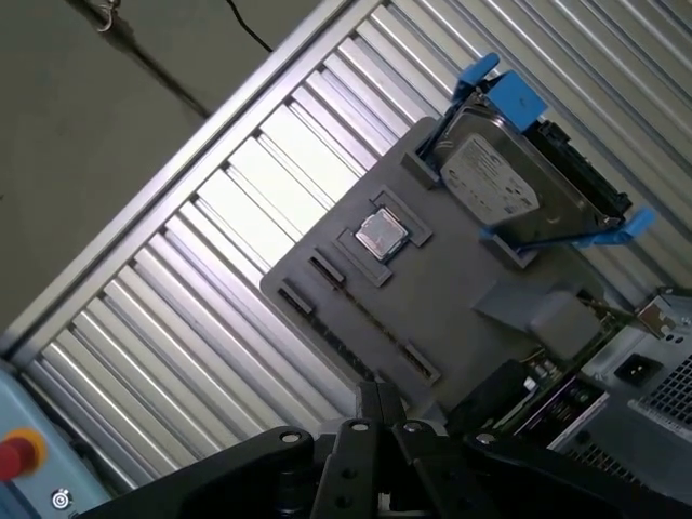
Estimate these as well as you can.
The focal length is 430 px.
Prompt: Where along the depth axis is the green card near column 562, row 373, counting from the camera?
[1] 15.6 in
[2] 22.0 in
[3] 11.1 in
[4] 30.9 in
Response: 3

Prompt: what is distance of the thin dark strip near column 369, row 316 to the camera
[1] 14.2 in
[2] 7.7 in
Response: 1

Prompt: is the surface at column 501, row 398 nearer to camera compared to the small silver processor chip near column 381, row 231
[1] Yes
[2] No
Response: 1

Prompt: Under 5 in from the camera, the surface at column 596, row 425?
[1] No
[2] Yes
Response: 1

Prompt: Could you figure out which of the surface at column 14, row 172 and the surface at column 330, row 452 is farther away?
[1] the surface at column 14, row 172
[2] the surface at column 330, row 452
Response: 1

